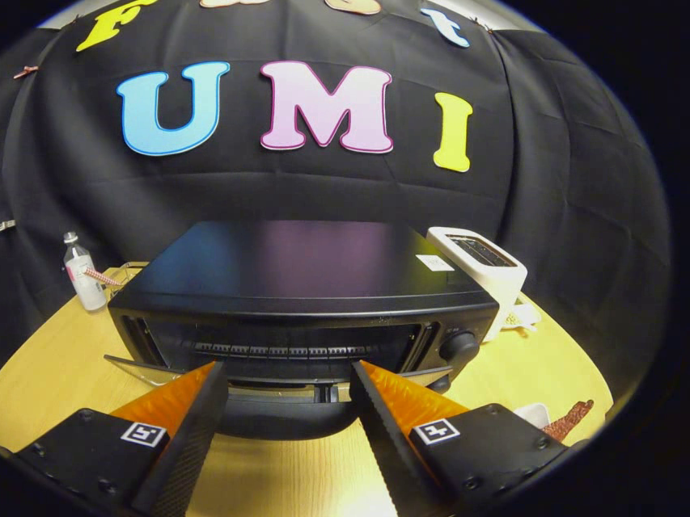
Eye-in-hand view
between the black toaster oven at column 299, row 300 and the spot at pixel column 400, row 336 which is further from camera
the spot at pixel column 400, row 336

Which one is less deep in the scene, the spot at pixel column 429, row 342 or the white slot toaster at column 481, row 264?
the spot at pixel column 429, row 342

Tell me by how much the spot at pixel column 412, row 132 is farther from the camera than the spot at pixel column 97, row 342. No need to be exact.
40 cm

Estimate the distance that separates the white slot toaster at column 481, row 264 and the black toaster oven at column 299, row 300. No need to be exact.
30 cm

Of the spot at pixel column 126, row 138 and the spot at pixel column 429, row 162, which has the smaller depth?
the spot at pixel column 126, row 138

What is the distance between the camera and the spot at pixel column 194, row 245? No need to be exact.
25 cm

I want to know how far the spot at pixel column 126, row 138 is from the spot at pixel column 194, row 245. No need to be exact.
55 cm

